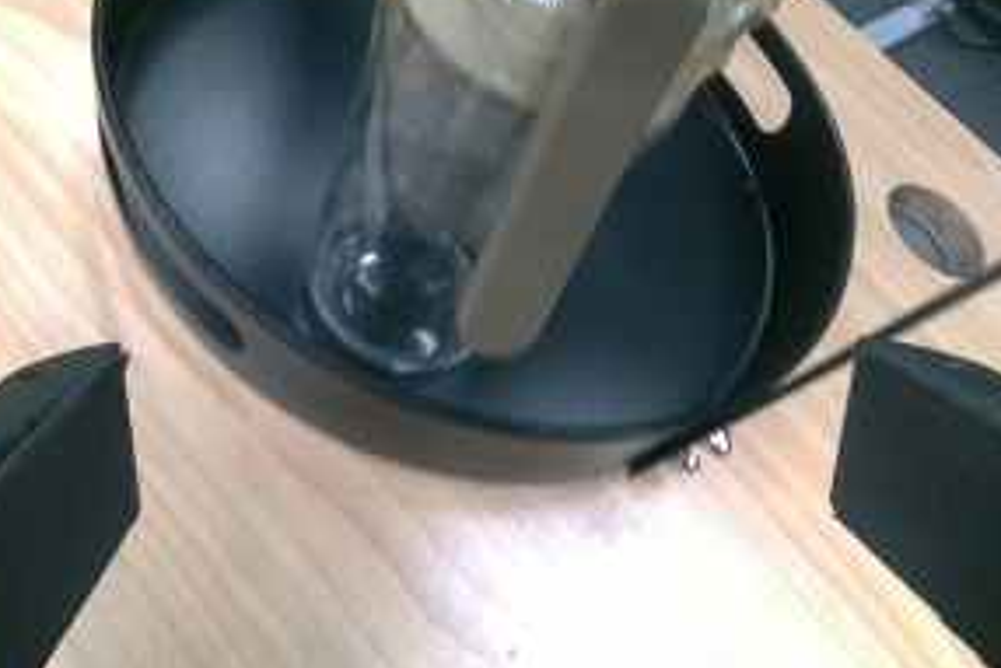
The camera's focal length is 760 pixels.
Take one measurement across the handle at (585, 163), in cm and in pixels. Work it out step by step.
Real size ≈ 1.6 cm
Endpoints: (532, 135), (619, 181)
Size in the image = sqrt((619 - 532)^2 + (181 - 135)^2) = 98 px
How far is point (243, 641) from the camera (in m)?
0.179
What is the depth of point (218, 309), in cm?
18.9
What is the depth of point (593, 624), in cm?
20.5
